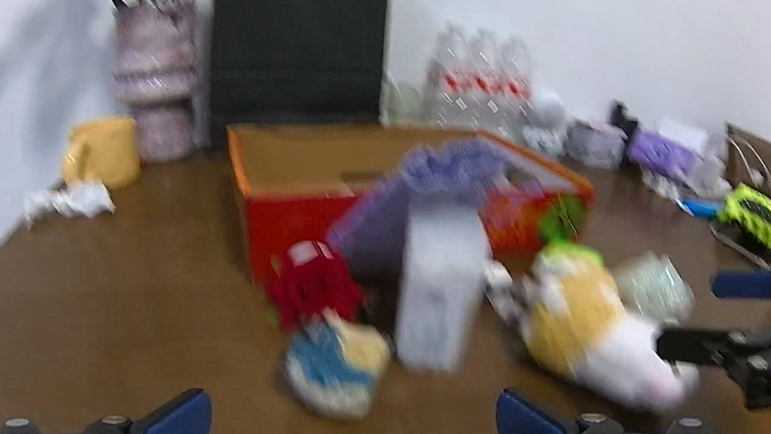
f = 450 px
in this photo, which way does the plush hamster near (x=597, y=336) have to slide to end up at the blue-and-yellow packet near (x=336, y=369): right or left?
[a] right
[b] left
[b] left
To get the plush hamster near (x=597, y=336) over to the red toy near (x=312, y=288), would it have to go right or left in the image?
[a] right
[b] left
[b] left
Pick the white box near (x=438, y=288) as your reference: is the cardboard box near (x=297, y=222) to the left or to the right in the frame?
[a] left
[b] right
[a] left
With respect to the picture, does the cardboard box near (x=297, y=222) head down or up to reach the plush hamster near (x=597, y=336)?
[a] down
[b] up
[a] down
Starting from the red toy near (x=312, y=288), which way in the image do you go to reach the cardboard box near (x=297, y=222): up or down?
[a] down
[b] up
[b] up
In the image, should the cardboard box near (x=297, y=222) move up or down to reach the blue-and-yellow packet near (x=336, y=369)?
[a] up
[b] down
[b] down
